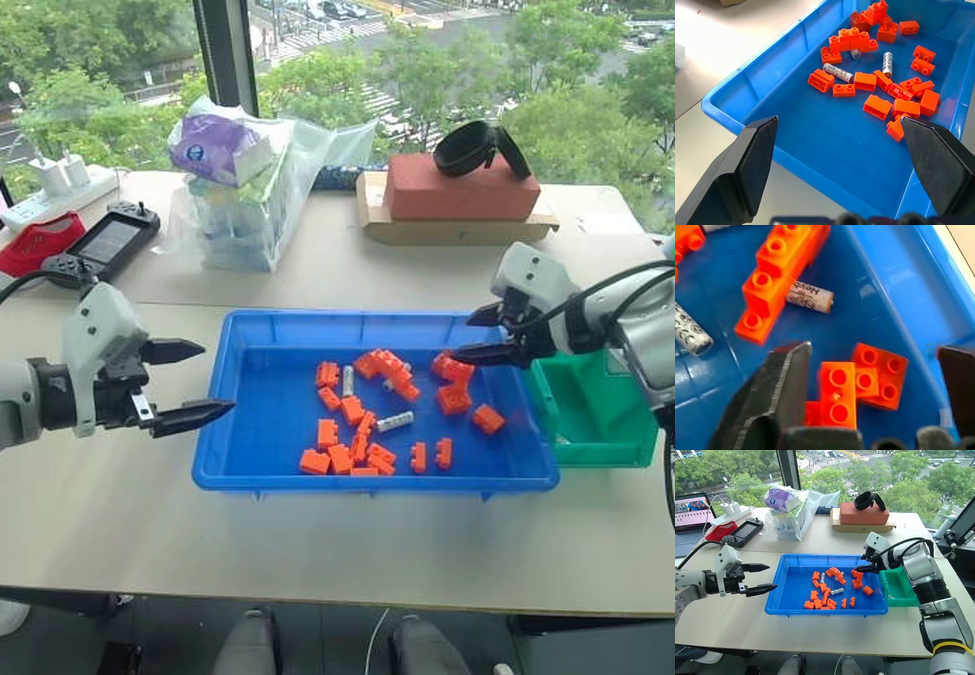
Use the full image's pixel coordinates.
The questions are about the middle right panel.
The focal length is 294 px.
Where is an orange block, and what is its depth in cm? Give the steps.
Pixel: (780, 264)
Opposite edges: (757, 263), (792, 284)
Span in the image = √((792 - 757)² + (284 - 263)²) = 41 px
True span ≈ 2.3 cm
Distance from the camera = focal length · true span / span in the image = 294 · 2.3 / 41 = 16.5 cm
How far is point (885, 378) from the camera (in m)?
0.163
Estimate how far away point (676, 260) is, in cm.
17.5
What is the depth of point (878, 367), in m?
0.164
